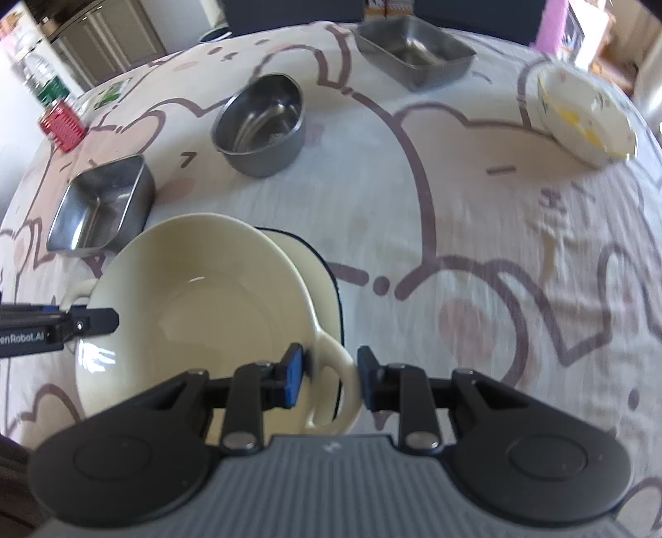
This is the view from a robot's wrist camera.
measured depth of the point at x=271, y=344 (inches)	6.8
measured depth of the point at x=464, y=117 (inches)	10.7
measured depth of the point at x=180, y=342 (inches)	7.3
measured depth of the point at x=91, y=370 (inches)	6.1
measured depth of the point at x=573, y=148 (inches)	9.3
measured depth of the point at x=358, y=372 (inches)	4.7
